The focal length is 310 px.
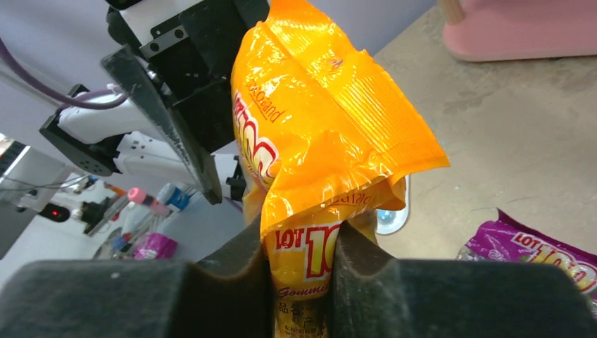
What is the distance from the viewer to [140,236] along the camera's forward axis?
1138 millimetres

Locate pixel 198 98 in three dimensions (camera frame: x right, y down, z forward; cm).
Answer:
(-7.9, -5.6, 22.6)

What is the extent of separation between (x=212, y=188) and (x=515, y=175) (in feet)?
1.24

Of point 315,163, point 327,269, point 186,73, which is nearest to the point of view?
point 327,269

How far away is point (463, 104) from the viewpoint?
484mm

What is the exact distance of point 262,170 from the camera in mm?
106

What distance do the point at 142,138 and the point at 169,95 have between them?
0.34 metres

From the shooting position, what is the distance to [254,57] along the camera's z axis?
4.84 inches

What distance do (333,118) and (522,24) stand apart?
52.1cm

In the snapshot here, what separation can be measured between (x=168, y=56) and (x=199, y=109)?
0.137 feet

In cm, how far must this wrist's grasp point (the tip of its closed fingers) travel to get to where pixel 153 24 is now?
17.5

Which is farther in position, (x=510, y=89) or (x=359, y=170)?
(x=510, y=89)

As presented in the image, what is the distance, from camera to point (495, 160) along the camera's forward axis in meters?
0.41

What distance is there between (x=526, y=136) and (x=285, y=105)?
1.365 ft

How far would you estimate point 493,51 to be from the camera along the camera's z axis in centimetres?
46.7

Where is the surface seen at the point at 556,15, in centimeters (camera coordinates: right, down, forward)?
(35.6, -22.3, 42.6)

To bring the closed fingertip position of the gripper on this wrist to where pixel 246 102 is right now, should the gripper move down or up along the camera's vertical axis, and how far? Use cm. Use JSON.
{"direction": "up", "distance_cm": 4.3}

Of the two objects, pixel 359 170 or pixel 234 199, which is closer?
pixel 359 170

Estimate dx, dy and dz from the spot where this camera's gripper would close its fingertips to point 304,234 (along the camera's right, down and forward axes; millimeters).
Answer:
(2, 3, -57)

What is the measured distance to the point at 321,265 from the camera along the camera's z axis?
0.09 metres

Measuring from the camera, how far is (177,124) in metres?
0.20

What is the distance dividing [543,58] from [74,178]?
130.5 centimetres

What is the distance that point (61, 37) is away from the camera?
1.983 feet

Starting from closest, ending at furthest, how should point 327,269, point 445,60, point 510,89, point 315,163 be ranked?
point 327,269
point 315,163
point 510,89
point 445,60

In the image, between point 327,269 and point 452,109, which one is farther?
point 452,109

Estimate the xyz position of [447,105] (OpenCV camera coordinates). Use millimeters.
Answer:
(237, -113, 503)

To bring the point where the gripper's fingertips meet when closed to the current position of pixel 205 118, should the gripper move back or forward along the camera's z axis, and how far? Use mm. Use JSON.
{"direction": "forward", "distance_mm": 88}
